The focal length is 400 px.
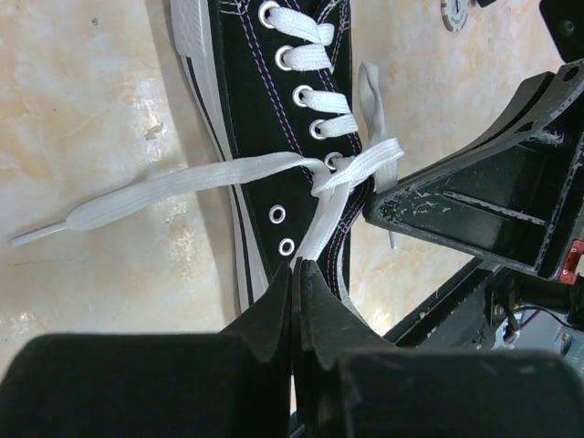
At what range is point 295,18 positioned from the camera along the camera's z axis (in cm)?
15.2

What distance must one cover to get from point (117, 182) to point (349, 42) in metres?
0.131

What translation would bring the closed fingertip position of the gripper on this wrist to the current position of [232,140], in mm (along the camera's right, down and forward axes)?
(-28, -53, 18)

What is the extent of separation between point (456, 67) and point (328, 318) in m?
0.314

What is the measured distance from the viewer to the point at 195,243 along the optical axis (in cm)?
19.3

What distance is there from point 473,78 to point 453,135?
0.193ft

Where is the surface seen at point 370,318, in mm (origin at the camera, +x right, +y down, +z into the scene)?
(62, 80, 314)

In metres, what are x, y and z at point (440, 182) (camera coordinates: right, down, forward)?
(0.070, -0.017, 0.184)

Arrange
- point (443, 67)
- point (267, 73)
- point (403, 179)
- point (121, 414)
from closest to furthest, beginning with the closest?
1. point (121, 414)
2. point (267, 73)
3. point (403, 179)
4. point (443, 67)

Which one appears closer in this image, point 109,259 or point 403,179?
point 109,259

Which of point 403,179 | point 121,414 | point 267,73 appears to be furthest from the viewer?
point 403,179

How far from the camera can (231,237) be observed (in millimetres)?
207

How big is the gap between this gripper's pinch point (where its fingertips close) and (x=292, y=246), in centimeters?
4.2

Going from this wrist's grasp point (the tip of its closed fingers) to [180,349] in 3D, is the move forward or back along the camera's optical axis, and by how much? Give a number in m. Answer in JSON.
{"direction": "back", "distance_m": 0.116}

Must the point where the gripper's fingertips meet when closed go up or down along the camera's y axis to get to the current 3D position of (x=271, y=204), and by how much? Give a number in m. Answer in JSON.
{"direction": "up", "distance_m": 0.026}

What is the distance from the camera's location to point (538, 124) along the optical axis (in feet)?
0.563

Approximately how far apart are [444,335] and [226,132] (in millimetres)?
349

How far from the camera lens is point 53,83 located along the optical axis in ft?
0.464

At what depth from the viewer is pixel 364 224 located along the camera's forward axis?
11.22 inches

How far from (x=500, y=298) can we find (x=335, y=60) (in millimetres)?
420

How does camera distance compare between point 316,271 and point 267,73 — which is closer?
point 316,271

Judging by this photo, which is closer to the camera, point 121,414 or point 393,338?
point 121,414

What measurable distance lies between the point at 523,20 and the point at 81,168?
0.455 meters

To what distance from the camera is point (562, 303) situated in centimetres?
47.4

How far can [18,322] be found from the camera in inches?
5.83

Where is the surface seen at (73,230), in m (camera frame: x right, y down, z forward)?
(-0.086, 0.004, 0.155)

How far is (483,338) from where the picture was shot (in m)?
0.489
